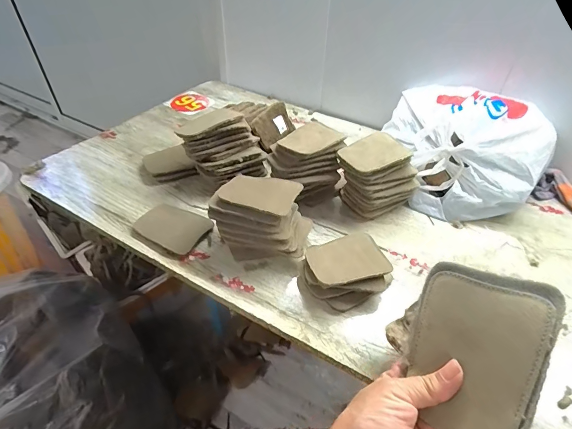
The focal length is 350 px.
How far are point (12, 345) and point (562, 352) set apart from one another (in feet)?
3.254

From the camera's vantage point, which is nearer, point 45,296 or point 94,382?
point 94,382

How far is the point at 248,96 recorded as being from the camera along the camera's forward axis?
1058mm

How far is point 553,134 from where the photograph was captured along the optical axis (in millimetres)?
626

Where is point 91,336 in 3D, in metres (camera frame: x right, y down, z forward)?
(-0.414, 0.262, 0.761)

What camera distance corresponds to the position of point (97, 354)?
2.415ft

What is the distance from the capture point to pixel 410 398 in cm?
24.3

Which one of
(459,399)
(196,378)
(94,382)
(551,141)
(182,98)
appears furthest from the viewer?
(182,98)

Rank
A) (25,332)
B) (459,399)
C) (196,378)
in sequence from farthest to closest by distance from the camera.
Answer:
1. (196,378)
2. (25,332)
3. (459,399)

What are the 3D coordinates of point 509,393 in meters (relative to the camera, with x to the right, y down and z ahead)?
(0.148, 0.119, 0.226)

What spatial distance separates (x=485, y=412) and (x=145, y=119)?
94.2cm

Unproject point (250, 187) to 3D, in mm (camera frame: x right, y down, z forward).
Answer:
(-55, -42, 542)

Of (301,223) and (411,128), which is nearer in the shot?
(301,223)

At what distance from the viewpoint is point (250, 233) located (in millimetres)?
515

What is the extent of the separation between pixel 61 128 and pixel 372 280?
2253 mm

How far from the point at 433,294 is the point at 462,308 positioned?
0.081 feet

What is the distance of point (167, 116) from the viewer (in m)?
0.939

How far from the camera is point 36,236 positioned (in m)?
1.525

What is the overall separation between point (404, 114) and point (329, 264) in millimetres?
437

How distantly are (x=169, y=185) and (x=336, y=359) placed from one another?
0.471 metres

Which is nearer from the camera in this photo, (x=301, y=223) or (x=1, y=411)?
(x=301, y=223)

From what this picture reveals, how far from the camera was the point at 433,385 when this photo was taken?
0.248m

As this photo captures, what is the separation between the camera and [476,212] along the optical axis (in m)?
0.637
